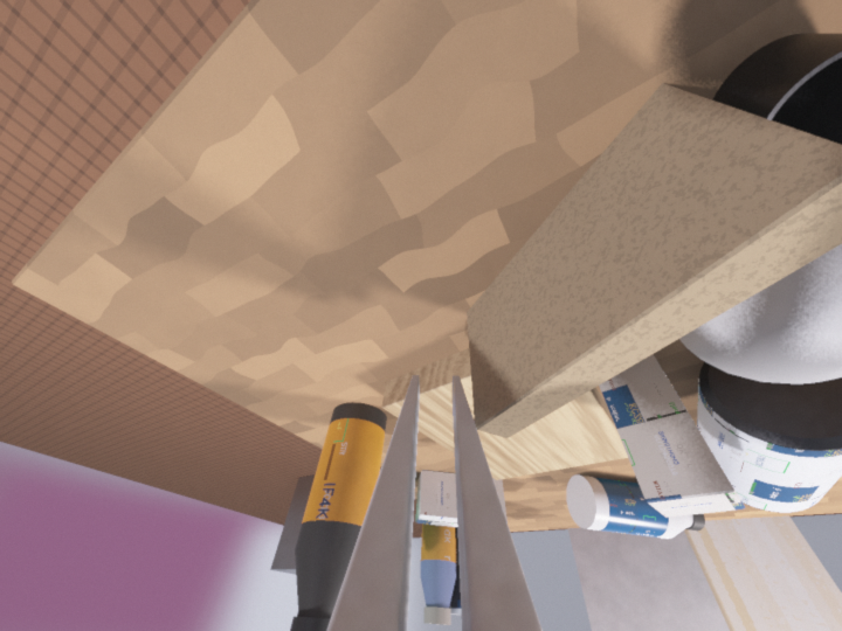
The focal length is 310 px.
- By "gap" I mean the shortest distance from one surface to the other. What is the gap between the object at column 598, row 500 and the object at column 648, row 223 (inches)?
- approximately 10.6 inches
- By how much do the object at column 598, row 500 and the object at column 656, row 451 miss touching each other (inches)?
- approximately 6.8 inches
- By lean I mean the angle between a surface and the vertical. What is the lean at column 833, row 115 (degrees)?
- approximately 2°
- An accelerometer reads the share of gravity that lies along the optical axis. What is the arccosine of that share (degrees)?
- approximately 45°
